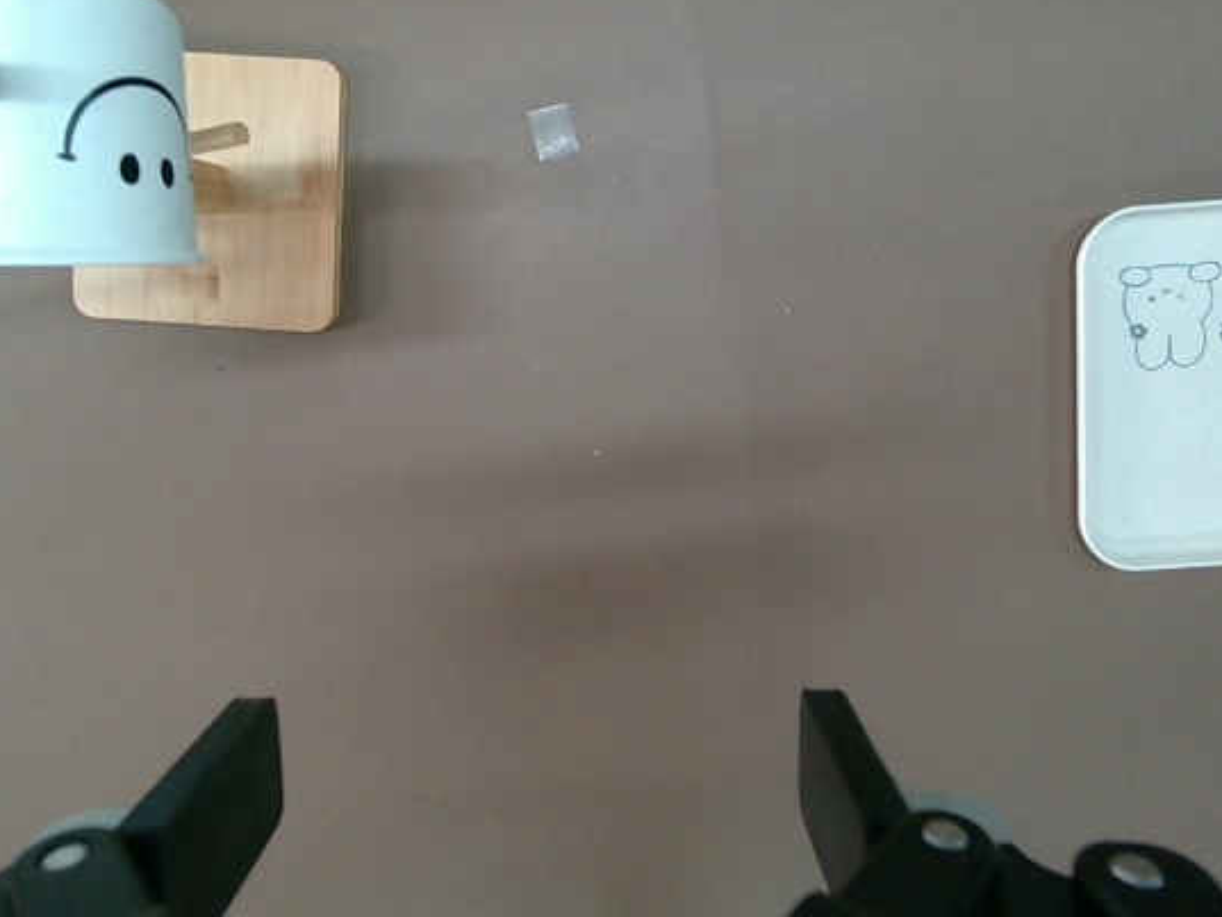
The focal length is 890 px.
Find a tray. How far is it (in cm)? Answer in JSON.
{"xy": [1198, 296], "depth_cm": 51.8}
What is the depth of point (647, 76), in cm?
51.4
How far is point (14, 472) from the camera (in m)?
0.554
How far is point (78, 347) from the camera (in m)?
0.544
